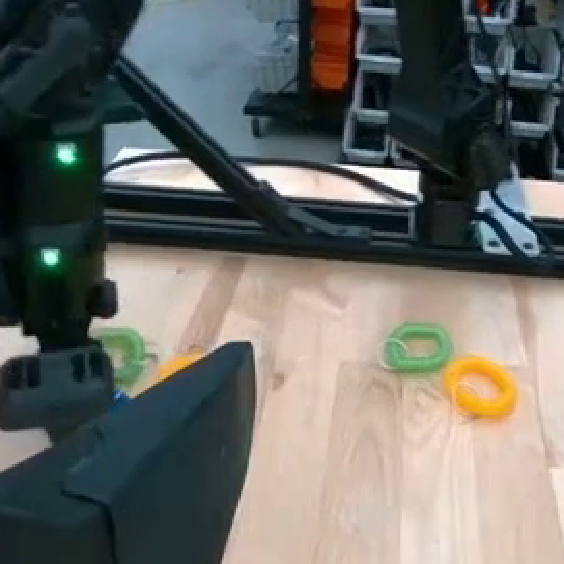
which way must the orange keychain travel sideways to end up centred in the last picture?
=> left
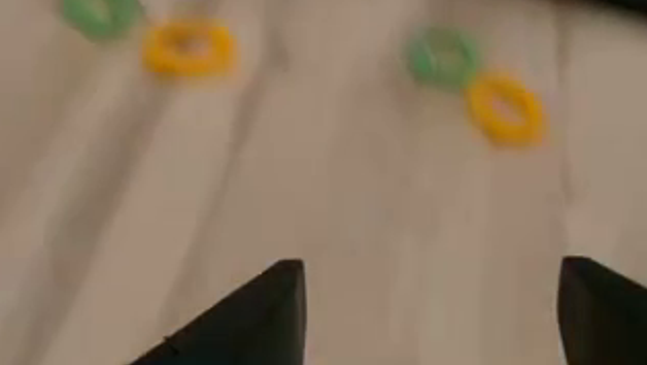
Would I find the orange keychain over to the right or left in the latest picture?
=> left
